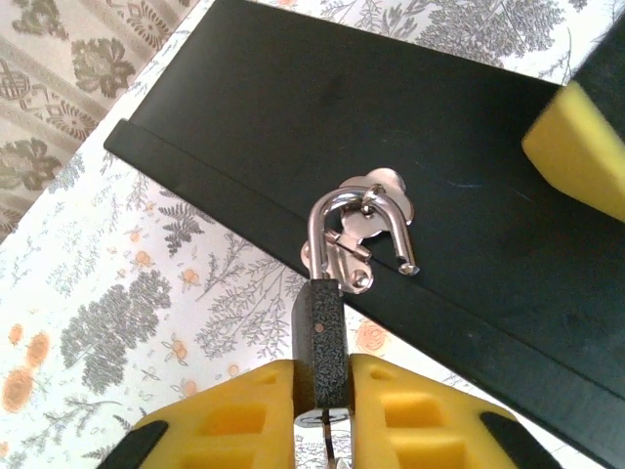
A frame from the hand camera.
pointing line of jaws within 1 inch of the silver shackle No.
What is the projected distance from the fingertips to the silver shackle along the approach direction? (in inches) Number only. 1.2
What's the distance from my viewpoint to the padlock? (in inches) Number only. 3.0
